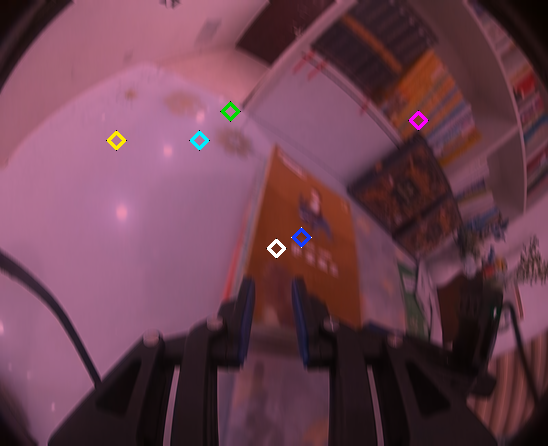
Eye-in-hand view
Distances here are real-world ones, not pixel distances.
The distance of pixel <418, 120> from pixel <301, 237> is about 43.9 centimeters.
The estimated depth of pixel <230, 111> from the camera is 35.9 centimeters.
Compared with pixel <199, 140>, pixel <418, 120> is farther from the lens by 8.9 centimeters.
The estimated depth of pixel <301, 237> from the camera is 22.3 centimeters.
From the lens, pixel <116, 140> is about 19.3 centimeters away.
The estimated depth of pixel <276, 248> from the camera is 19.3 centimeters.
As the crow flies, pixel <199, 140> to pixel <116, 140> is 12.1 centimeters.
